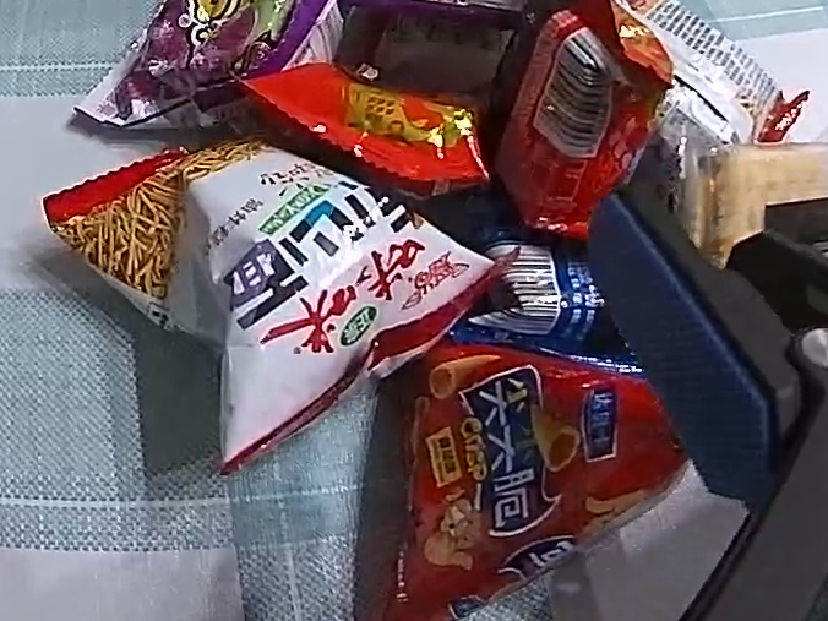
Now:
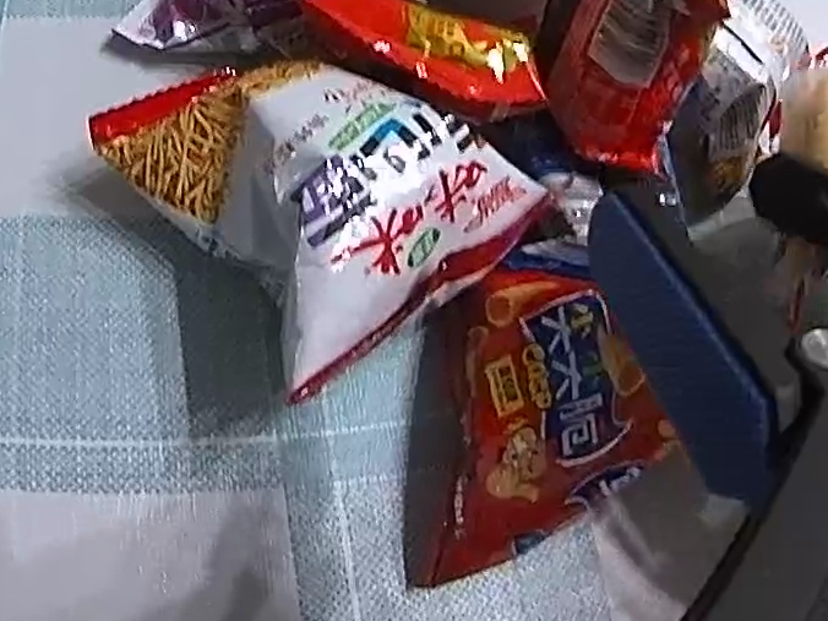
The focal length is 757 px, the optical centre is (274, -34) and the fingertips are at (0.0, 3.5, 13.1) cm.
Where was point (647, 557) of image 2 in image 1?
[597, 610]
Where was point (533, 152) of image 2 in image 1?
[484, 223]
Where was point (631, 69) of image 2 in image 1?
[574, 141]
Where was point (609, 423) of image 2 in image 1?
[539, 497]
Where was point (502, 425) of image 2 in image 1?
[441, 495]
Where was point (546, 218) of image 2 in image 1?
[495, 289]
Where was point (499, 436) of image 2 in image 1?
[437, 505]
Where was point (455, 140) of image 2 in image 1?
[388, 221]
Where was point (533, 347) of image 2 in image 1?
[471, 419]
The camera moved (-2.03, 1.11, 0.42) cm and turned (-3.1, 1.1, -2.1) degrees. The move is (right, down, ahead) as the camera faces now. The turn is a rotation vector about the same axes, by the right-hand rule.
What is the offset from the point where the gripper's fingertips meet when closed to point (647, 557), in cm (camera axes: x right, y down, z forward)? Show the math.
Same point in image 1: (597, 610)
Lens distortion: too large to triangulate
Depth by eye ≈ 13.5 cm
Right of the camera ≈ 9.9 cm
Down from the camera ≈ 15.7 cm
From the fingertips = (right, down, depth) - fingertips = (9.9, 15.7, 13.5) - (0.0, 3.5, 13.1) = (9.9, 12.2, 0.4) cm
Between the fingers? no
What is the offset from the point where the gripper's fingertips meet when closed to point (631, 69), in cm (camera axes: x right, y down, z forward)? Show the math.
Same point in image 1: (574, 141)
Lens distortion: too large to triangulate
Depth by eye ≈ 17.9 cm
Right of the camera ≈ 9.2 cm
Down from the camera ≈ 2.7 cm
From the fingertips = (right, down, depth) - fingertips = (9.2, 2.7, 17.9) - (0.0, 3.5, 13.1) = (9.2, -0.8, 4.8) cm
Between the fingers? no
